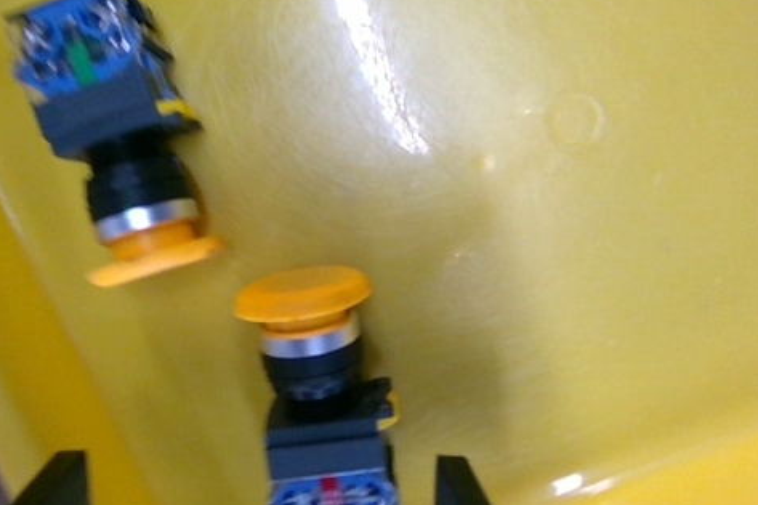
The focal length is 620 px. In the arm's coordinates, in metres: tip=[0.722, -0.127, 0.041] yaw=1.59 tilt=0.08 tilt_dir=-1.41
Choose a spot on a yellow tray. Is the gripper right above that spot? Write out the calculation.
Yellow tray: pixel (508, 88)
Spot straight below the gripper: (271, 458)
Gap right in the picture ≈ 0.069 m
Gap up in the picture ≈ 0.102 m
Picture right, in the arm's axes = (cos(yaw), sin(yaw)) = (cos(1.59), sin(1.59)) = (-0.019, 1.000)
Picture up, in the arm's axes = (-sin(yaw), cos(yaw)) = (-1.000, -0.019)
Move = gap right · picture right + gap up · picture up = 0.069 · (-0.019, 1.000) + 0.102 · (-1.000, -0.019) = (-0.103, 0.067) m
Goal = tip + move = (0.722, -0.127) + (-0.103, 0.067) = (0.619, -0.060) m
Distance to move = √((-0.103)² + 0.067²) = 0.123 m
Lined up (within 0.02 m)? 0.123 ≥ 0.02, so no
